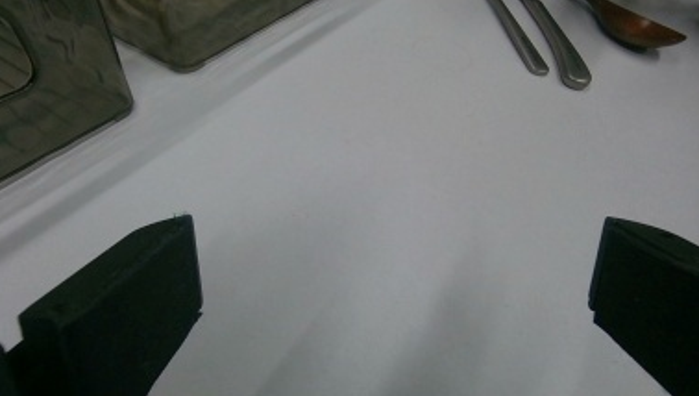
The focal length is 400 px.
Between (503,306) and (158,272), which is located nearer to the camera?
(158,272)

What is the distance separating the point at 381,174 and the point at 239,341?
0.10 metres

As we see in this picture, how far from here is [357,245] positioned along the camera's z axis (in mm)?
162

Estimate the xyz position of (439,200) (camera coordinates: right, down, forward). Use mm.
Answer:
(41, 1, 181)

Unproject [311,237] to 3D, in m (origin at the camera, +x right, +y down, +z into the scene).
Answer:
(-0.015, 0.016, 0.162)

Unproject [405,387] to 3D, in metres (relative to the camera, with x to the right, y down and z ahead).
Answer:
(0.019, 0.062, 0.130)

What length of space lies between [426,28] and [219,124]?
0.535 feet

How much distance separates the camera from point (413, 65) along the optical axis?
0.25m

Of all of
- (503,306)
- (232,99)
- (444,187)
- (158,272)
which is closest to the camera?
(158,272)

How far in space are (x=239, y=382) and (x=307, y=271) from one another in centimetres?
4.5

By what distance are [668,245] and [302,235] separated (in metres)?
0.12

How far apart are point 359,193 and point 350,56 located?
0.11m

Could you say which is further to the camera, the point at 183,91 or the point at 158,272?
the point at 183,91

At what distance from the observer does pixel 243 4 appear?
22.5cm

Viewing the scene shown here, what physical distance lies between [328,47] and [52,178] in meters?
0.16

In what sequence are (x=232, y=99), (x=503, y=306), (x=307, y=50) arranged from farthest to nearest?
(x=307, y=50), (x=232, y=99), (x=503, y=306)

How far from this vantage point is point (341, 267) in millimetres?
155

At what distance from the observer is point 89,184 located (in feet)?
0.55

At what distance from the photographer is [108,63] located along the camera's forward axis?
0.17 meters

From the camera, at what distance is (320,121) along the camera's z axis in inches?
8.12

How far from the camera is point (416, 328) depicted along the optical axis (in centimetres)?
14.2

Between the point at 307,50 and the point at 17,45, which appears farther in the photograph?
the point at 307,50

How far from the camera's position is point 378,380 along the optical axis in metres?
0.13
